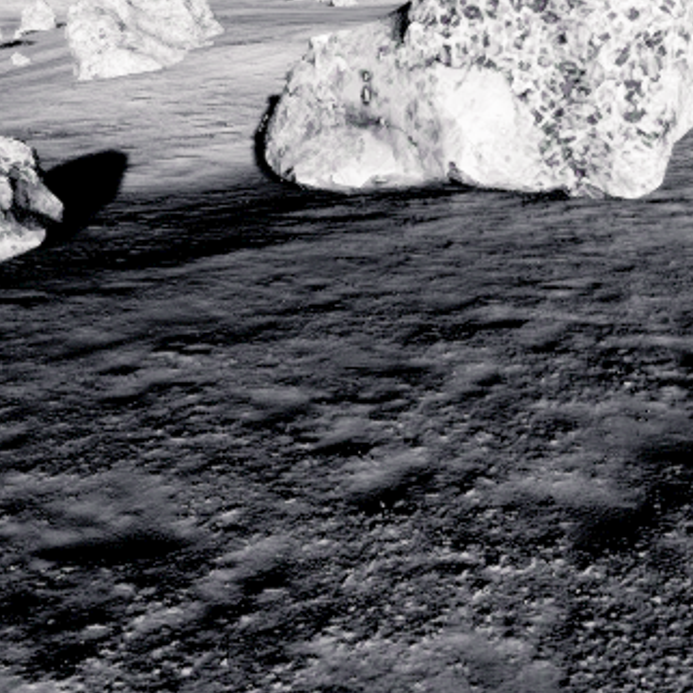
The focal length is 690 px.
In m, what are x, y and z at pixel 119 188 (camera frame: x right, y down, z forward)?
(-9.33, -6.73, 29.29)

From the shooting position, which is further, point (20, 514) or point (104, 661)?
point (20, 514)

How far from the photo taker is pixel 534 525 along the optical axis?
661cm

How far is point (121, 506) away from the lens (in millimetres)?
7464

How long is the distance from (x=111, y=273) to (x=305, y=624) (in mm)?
11472

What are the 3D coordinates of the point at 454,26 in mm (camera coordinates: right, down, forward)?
(2783, -8325, 16662)

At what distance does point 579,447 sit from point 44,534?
211 inches

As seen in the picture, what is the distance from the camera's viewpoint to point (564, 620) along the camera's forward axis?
18.4ft

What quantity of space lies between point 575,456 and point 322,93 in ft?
55.6

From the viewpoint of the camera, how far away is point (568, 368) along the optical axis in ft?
30.9

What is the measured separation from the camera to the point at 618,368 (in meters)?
9.29

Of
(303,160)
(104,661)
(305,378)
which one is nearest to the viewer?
(104,661)

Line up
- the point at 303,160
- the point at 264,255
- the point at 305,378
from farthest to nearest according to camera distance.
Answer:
the point at 303,160
the point at 264,255
the point at 305,378

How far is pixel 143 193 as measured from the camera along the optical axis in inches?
1097

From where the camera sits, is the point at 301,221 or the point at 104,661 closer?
the point at 104,661

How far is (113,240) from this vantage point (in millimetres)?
18786

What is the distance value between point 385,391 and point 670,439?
3.50 meters

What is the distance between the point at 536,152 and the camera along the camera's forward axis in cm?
1724

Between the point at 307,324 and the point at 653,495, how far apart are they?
6.30 m

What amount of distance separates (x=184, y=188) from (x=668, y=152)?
1879cm

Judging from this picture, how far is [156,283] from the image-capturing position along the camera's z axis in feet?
47.7

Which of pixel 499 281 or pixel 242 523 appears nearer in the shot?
pixel 242 523

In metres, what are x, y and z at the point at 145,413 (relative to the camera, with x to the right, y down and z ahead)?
(-2.44, 0.74, 9.24)
